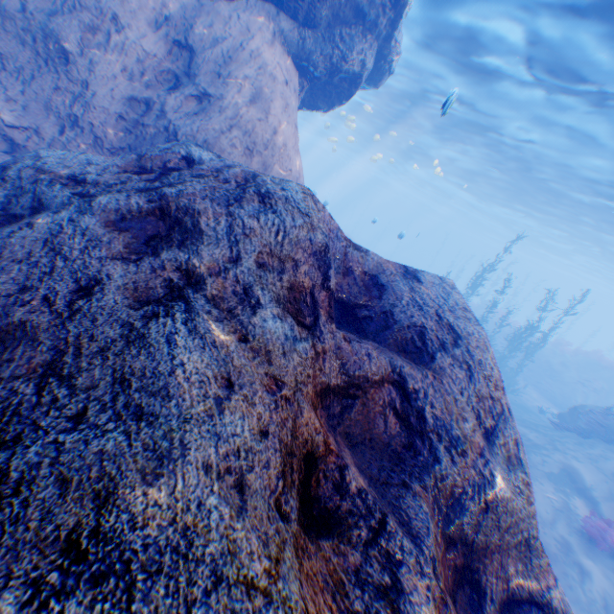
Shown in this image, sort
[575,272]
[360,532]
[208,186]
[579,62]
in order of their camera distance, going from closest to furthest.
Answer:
[360,532] < [208,186] < [579,62] < [575,272]

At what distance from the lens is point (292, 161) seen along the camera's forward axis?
780 centimetres

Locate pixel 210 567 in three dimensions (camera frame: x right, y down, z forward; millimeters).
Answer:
(-386, 1044, 1230)

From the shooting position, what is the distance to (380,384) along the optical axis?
3074 millimetres

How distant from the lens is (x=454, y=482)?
9.15 feet

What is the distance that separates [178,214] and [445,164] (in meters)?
32.1

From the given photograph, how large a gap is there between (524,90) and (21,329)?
17664mm

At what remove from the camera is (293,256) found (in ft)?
10.7

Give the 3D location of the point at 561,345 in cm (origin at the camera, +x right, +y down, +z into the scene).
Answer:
(2181, 333, 2628)

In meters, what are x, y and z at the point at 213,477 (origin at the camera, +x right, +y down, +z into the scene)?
(-0.45, 0.82, 1.47)

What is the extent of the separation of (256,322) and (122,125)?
662 cm

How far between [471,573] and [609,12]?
42.2ft

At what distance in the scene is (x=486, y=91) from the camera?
1404 centimetres

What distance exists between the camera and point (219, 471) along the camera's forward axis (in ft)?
4.99

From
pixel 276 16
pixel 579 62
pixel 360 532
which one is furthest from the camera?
pixel 579 62

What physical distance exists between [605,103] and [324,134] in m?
40.1

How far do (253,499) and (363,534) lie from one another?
94 cm

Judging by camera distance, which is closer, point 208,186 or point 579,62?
point 208,186

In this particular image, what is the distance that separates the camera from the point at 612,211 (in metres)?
20.0

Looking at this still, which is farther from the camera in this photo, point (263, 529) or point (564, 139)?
point (564, 139)

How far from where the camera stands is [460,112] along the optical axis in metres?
17.3

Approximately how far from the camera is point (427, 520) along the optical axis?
2367 millimetres

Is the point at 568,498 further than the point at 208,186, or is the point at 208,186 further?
the point at 568,498
